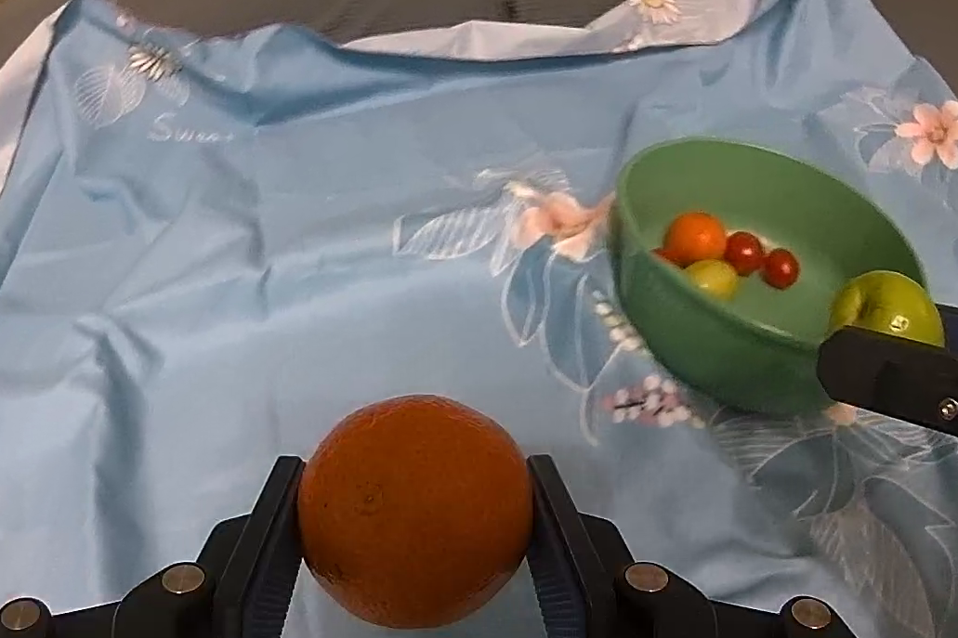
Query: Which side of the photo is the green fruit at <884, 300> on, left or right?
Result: Right.
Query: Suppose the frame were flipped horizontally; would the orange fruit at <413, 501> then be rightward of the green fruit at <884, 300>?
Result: Yes.
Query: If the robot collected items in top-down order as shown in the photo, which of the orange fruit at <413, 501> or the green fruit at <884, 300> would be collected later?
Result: The orange fruit.
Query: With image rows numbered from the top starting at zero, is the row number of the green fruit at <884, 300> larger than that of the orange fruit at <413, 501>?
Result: No.
